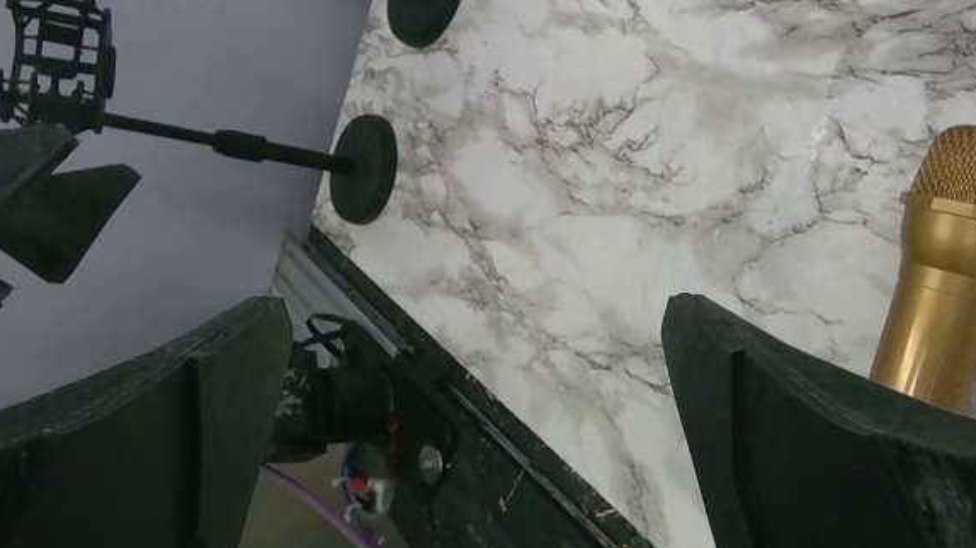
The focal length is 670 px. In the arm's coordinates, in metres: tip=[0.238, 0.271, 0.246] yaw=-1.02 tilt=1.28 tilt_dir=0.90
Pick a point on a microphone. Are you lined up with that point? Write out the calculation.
Microphone: at (971, 222)
Where the gripper would land if lowered vertically: (879, 347)
Gap right in the picture ≈ 0.054 m
Gap up in the picture ≈ 0.040 m
Picture right, in the arm's axes = (cos(yaw), sin(yaw)) = (cos(-1.02), sin(-1.02)) = (0.523, -0.852)
Picture up, in the arm's axes = (-sin(yaw), cos(yaw)) = (0.852, 0.523)
Move = gap right × picture right + gap up × picture up = 0.054 × (0.523, -0.852) + 0.040 × (0.852, 0.523) = (0.062, -0.025) m
Goal = tip + move = (0.238, 0.271) + (0.062, -0.025) = (0.300, 0.246) m
Length of the move = √(0.062² + (-0.025)²) = 0.067 m
Lined up (within 0.02 m)? 0.067 ≥ 0.02, so no
